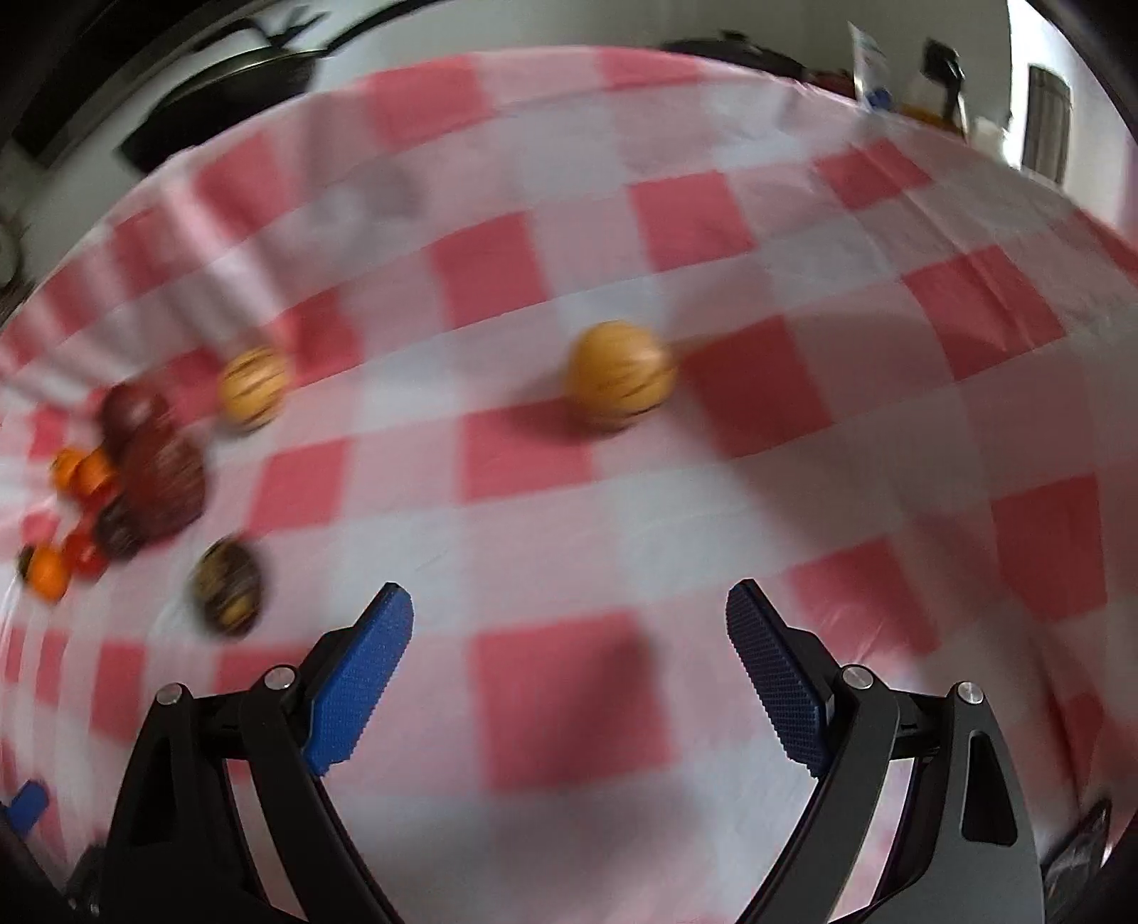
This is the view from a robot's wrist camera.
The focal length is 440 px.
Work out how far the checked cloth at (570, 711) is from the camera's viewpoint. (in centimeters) roughly 12.7 centimeters
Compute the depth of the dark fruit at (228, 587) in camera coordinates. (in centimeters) roughly 13.2 centimeters
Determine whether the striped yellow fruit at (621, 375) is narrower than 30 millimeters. nope
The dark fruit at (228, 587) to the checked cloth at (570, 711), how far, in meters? roughly 0.140 meters
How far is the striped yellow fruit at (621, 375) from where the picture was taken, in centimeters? roughly 18.1 centimeters
